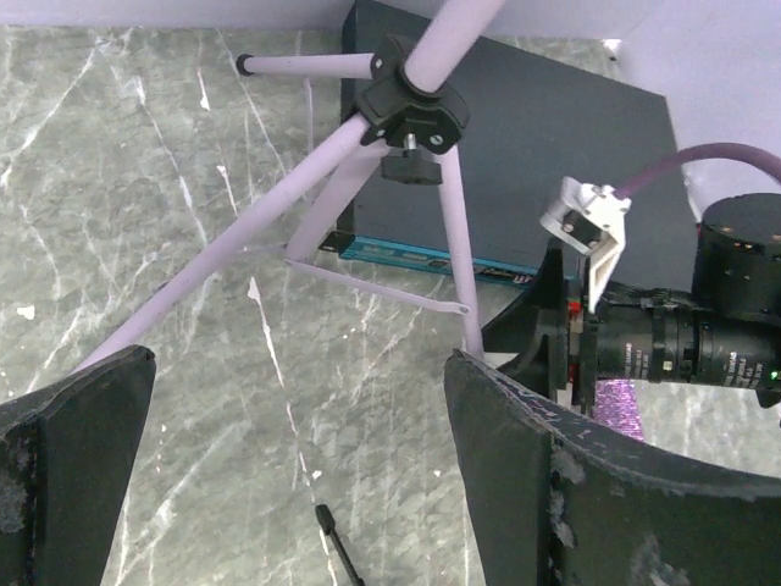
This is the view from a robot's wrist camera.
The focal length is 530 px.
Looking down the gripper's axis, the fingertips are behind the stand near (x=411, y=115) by 0.14 m.
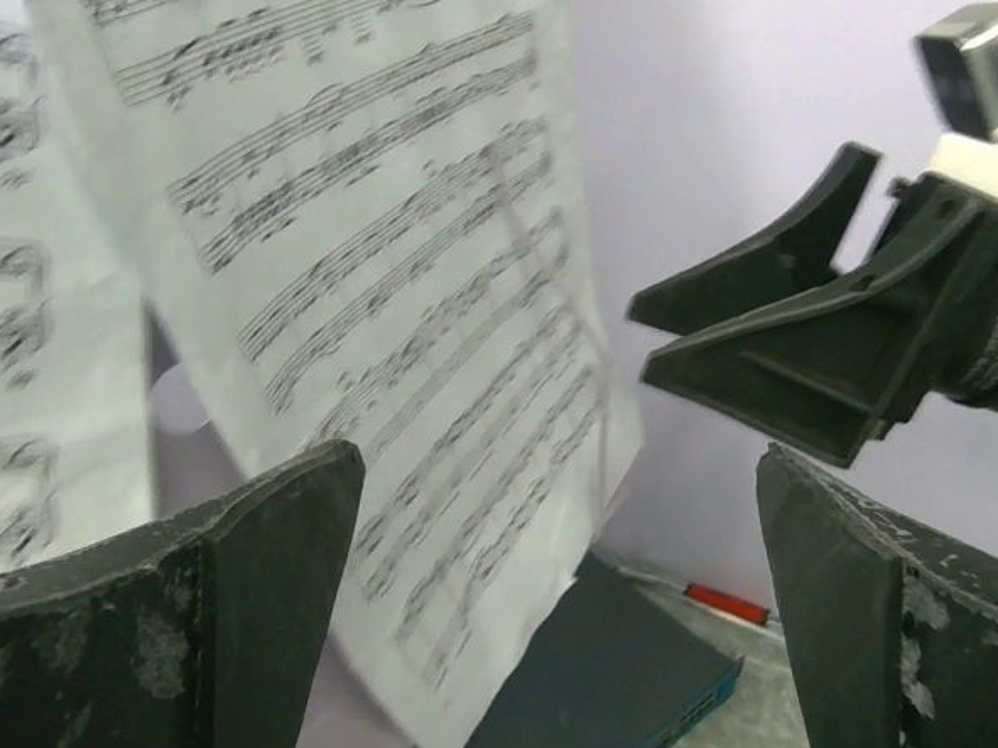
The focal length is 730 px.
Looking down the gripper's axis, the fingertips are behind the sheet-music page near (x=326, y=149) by 0.11 m.
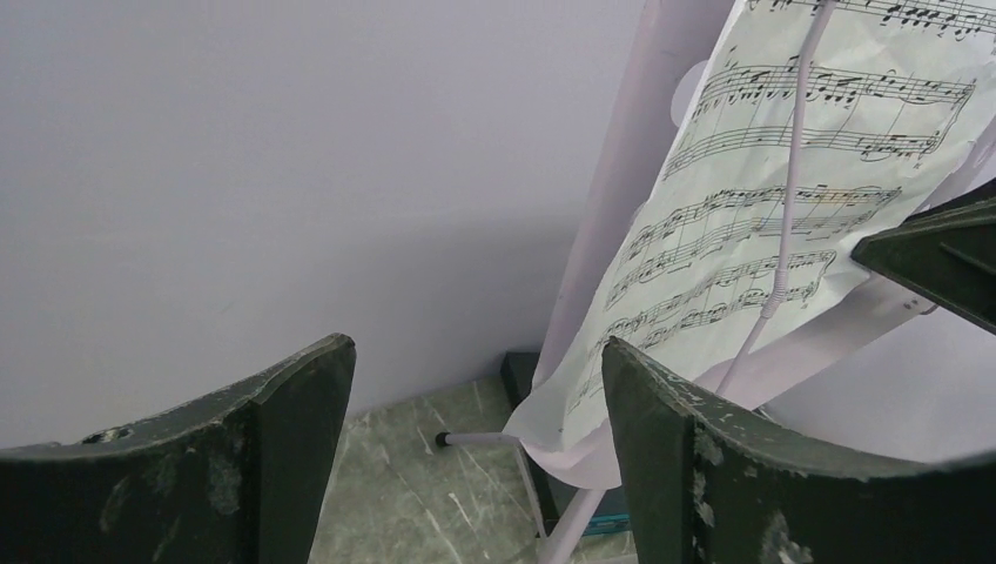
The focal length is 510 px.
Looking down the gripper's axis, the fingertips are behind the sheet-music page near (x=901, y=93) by 0.10 m.
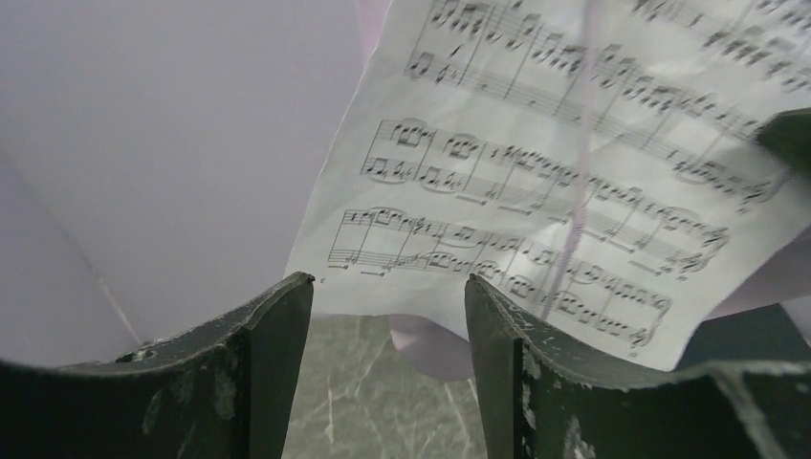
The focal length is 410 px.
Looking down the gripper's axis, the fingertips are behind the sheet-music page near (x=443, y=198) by 0.04 m.
